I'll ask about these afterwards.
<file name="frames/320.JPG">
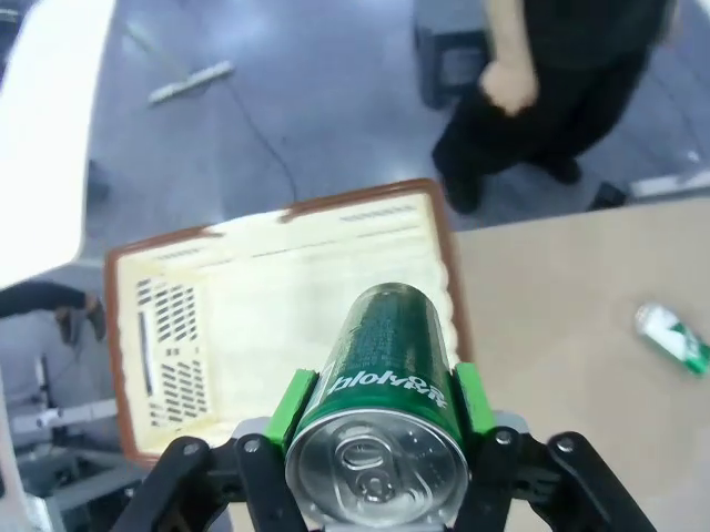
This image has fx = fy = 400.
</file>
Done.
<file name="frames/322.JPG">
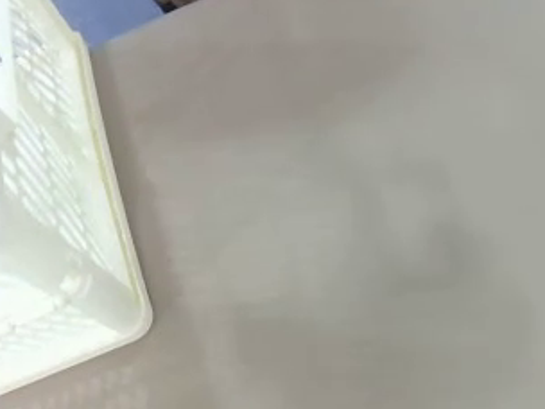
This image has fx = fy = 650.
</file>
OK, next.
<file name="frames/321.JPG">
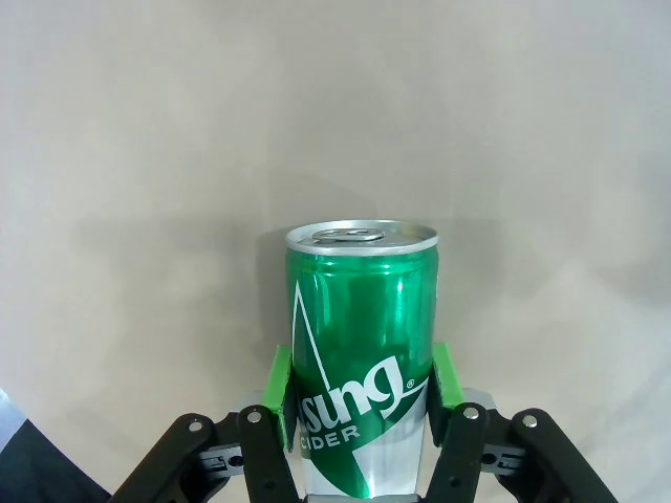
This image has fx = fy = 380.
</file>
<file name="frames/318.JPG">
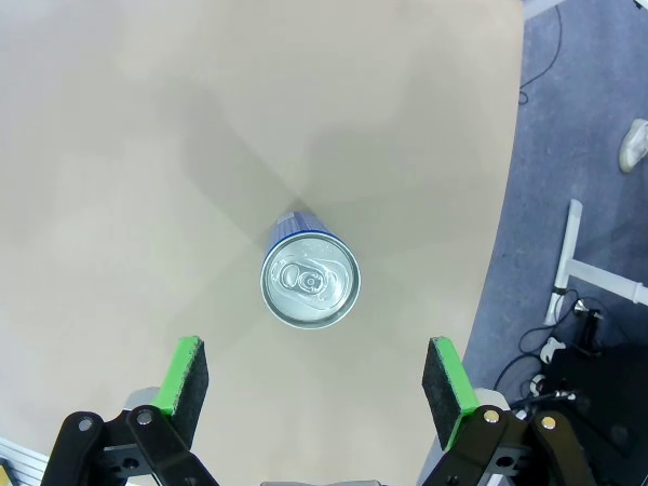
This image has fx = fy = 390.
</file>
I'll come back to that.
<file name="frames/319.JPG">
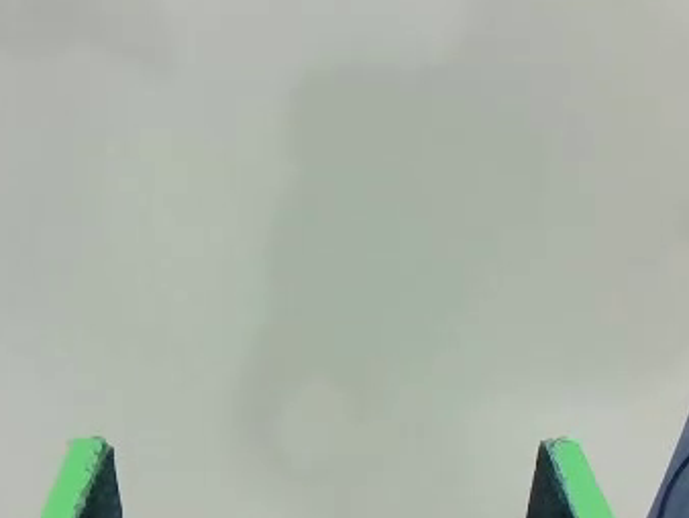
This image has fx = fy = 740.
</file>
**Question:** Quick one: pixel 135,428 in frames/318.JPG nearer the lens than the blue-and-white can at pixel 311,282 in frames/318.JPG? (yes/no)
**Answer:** yes

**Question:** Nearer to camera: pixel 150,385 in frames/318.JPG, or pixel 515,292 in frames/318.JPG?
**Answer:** Pretty sure it's pixel 150,385 in frames/318.JPG.

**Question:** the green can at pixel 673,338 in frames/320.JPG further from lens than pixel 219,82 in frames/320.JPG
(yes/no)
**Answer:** no

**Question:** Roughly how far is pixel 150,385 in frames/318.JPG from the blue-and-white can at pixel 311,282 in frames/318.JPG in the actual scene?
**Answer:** Close to 242 millimeters.

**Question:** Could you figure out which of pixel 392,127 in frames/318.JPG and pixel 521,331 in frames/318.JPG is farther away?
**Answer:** Farther: pixel 521,331 in frames/318.JPG

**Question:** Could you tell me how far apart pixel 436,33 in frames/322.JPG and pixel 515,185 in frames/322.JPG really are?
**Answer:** 126 millimeters

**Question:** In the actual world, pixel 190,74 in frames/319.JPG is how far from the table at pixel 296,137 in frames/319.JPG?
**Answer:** Around 51 millimeters.

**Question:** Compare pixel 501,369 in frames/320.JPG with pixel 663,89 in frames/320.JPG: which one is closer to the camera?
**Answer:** Looks like pixel 501,369 in frames/320.JPG.

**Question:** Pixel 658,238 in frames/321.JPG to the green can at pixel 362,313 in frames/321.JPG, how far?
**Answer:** Looks like 171 millimeters.

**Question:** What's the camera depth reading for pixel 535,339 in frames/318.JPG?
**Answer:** Roughly 1414 millimeters from the viewpoint.

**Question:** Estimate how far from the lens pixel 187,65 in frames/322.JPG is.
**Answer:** Depth: 462 millimeters.

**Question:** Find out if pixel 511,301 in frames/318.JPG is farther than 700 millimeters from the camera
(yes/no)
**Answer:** yes

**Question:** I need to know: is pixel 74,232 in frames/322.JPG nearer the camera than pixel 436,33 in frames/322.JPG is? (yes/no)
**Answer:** yes

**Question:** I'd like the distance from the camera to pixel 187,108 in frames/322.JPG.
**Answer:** Estimated at 446 millimeters.

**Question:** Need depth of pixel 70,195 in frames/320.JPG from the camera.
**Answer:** Close to 716 millimeters.

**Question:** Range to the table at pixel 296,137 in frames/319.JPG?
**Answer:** Around 303 millimeters.

